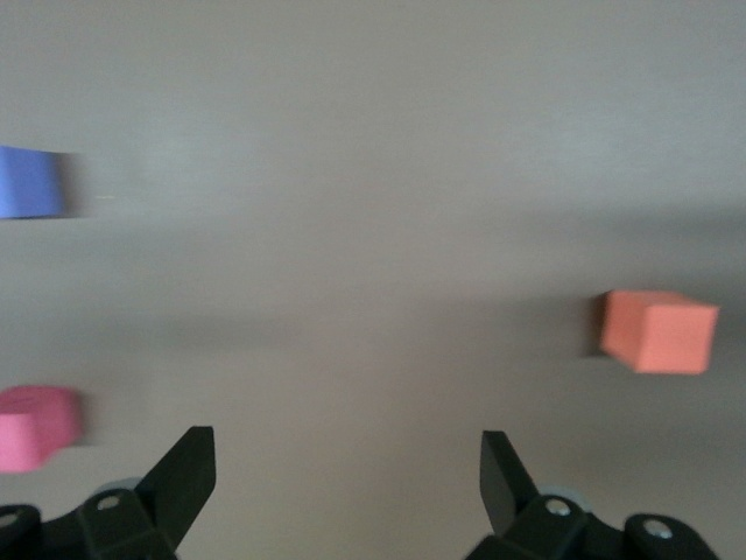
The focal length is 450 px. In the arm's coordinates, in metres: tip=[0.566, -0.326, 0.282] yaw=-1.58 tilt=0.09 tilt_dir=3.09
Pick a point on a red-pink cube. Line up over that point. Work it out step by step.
Red-pink cube: at (35, 426)
Where the gripper would land: (367, 298)
Offset right in the image ≈ -0.315 m
Offset up in the image ≈ -0.106 m
Image right, in the arm's axes = (cos(yaw), sin(yaw)) = (cos(-1.58), sin(-1.58)) = (-0.009, -1.000)
Image up, in the arm's axes = (-sin(yaw), cos(yaw)) = (1.000, -0.009)
Move = offset right × image right + offset up × image up = -0.315 × (-0.009, -1.000) + (-0.106) × (1.000, -0.009) = (-0.103, 0.316) m
New position = tip + move = (0.566, -0.326) + (-0.103, 0.316) = (0.463, -0.010) m
Length of the move = √((-0.103)² + 0.316²) = 0.332 m
Lined up already (within 0.02 m)? 0.332 ≥ 0.02, so no
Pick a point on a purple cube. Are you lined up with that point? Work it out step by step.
Purple cube: at (28, 182)
Where the gripper would land: (367, 298)
Offset right in the image ≈ -0.293 m
Offset up in the image ≈ 0.118 m
Image right, in the arm's axes = (cos(yaw), sin(yaw)) = (cos(-1.58), sin(-1.58)) = (-0.009, -1.000)
Image up, in the arm's axes = (-sin(yaw), cos(yaw)) = (1.000, -0.009)
Move = offset right × image right + offset up × image up = -0.293 × (-0.009, -1.000) + 0.118 × (1.000, -0.009) = (0.121, 0.292) m
New position = tip + move = (0.566, -0.326) + (0.121, 0.292) = (0.687, -0.034) m
Length of the move = √(0.121² + 0.292²) = 0.316 m
Lined up (within 0.02 m)? 0.316 ≥ 0.02, so no
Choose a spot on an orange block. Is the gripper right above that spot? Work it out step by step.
Orange block: at (659, 331)
Where the gripper would land: (367, 298)
Offset right in the image ≈ 0.252 m
Offset up in the image ≈ -0.023 m
Image right, in the arm's axes = (cos(yaw), sin(yaw)) = (cos(-1.58), sin(-1.58)) = (-0.009, -1.000)
Image up, in the arm's axes = (-sin(yaw), cos(yaw)) = (1.000, -0.009)
Move = offset right × image right + offset up × image up = 0.252 × (-0.009, -1.000) + (-0.023) × (1.000, -0.009) = (-0.025, -0.252) m
New position = tip + move = (0.566, -0.326) + (-0.025, -0.252) = (0.541, -0.578) m
Length of the move = √((-0.025)² + (-0.252)²) = 0.253 m
Lined up (within 0.02 m)? 0.253 ≥ 0.02, so no
